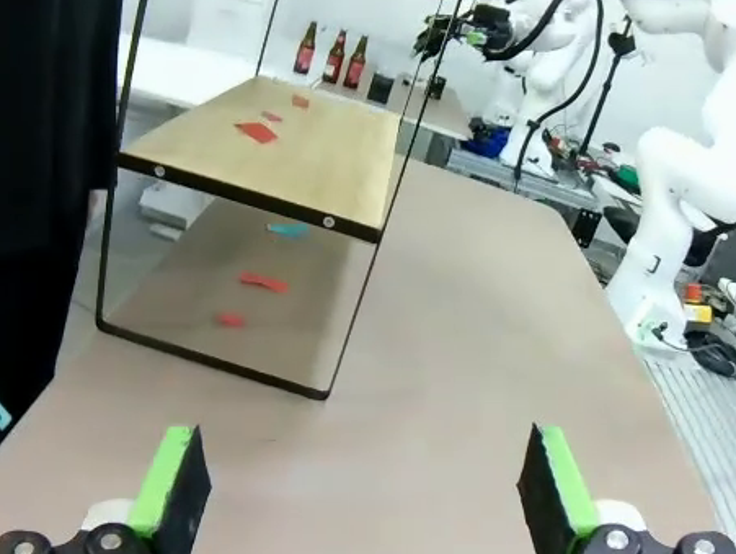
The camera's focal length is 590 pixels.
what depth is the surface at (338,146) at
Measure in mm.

About 559mm

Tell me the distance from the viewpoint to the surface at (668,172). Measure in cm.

About 97.9cm

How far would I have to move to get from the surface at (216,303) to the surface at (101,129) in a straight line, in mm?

About 281mm

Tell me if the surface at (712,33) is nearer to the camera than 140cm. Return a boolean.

True

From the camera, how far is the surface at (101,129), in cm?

About 65.2cm

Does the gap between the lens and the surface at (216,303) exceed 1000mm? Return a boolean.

False

